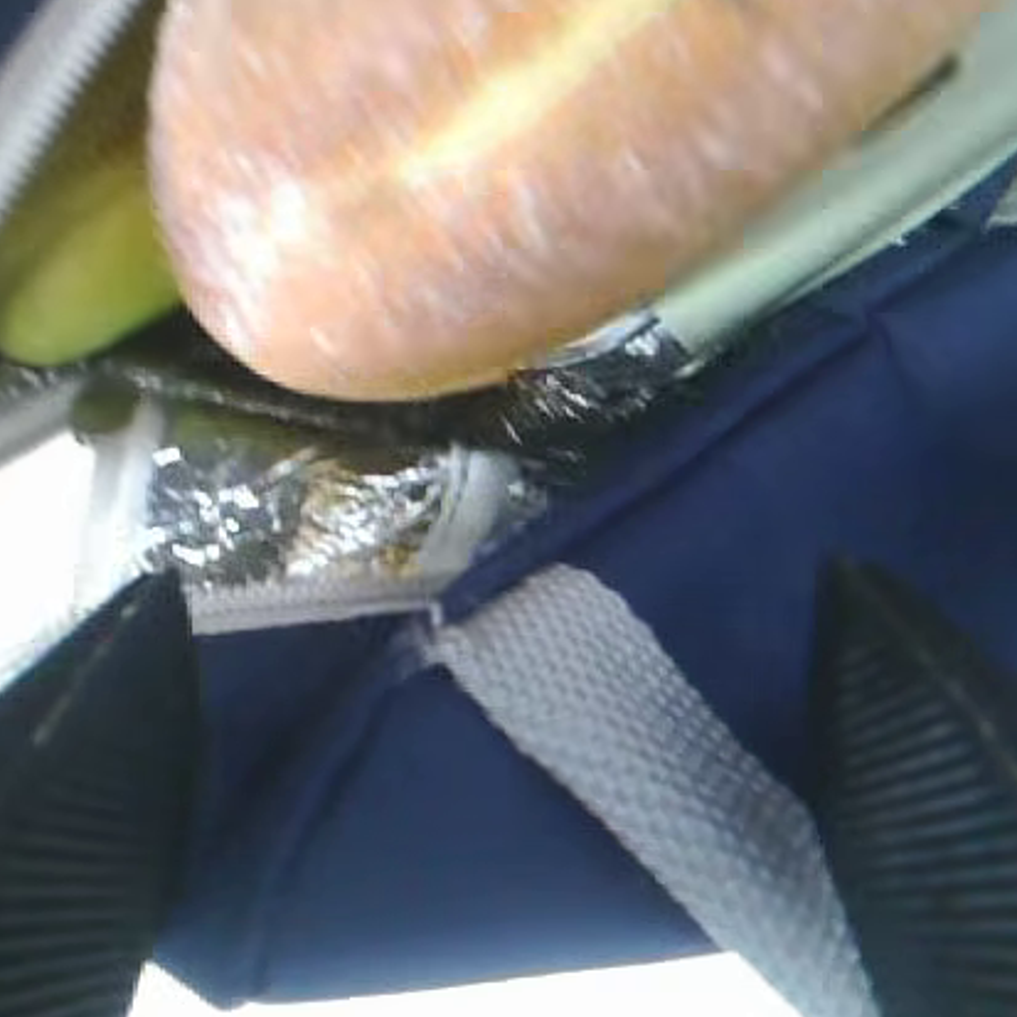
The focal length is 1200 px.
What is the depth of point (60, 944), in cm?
8.4
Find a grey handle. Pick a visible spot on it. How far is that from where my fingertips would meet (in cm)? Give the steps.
Where the fingertips would meet: at (501, 653), depth: about 12.1 cm
Grey handle: at (629, 769), depth: about 11.0 cm
Ahead = object depth - fingertip depth = 11.0 - 12.1 = -1.1 cm
Right of the fingertips: about 1.2 cm
Down from the fingertips: about 0.8 cm
Total distance = sqrt(ahead^2 + right^2 + down^2) = sqrt((-1.1)^2 + 1.2^2 + 0.8^2) = 1.8 cm
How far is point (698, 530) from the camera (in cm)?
12.9
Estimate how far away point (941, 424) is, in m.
0.148
